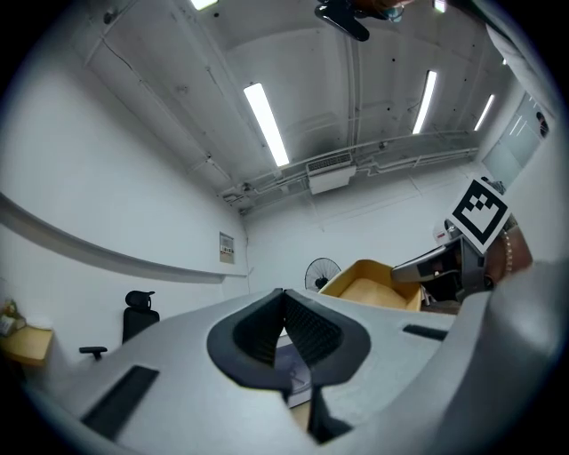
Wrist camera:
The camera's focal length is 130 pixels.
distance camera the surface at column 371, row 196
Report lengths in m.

around 2.72 metres

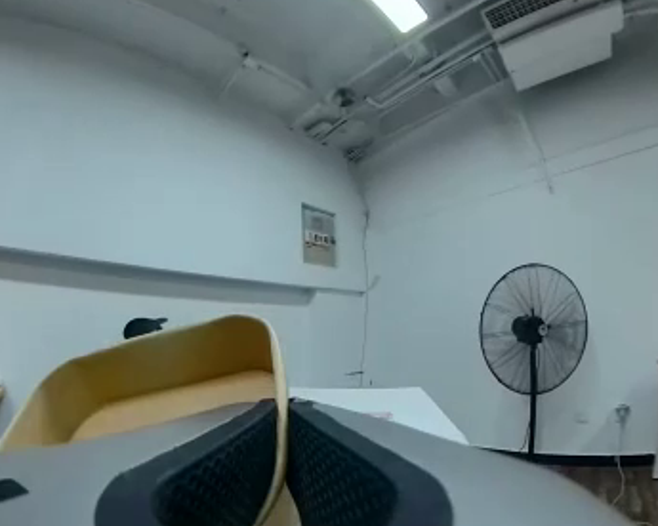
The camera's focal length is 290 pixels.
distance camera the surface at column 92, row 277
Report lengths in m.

around 1.34 metres

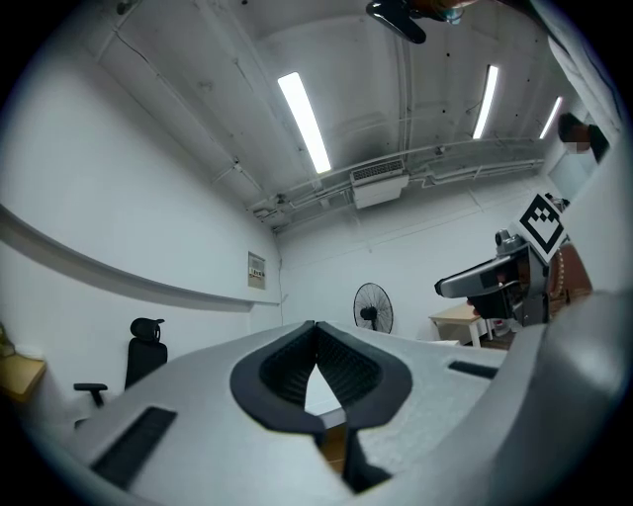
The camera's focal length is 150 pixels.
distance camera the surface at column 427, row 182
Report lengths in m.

around 2.25 metres

